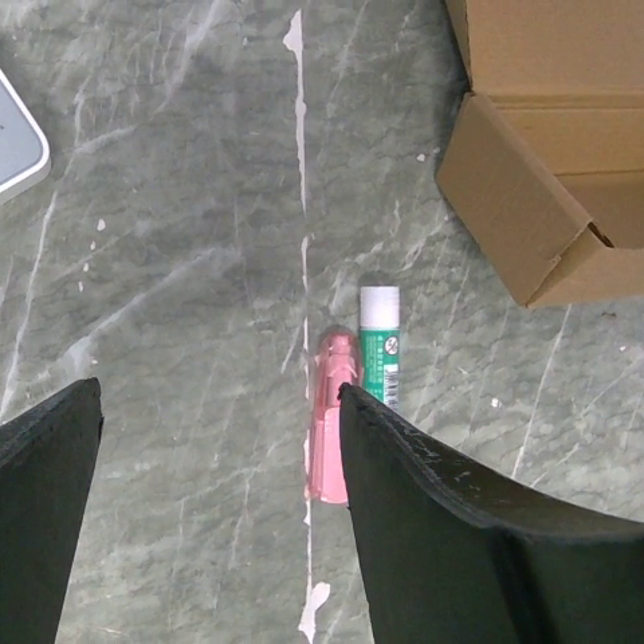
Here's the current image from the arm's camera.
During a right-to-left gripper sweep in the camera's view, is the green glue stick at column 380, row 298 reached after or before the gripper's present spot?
before
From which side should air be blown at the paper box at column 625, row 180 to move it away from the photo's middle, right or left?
left
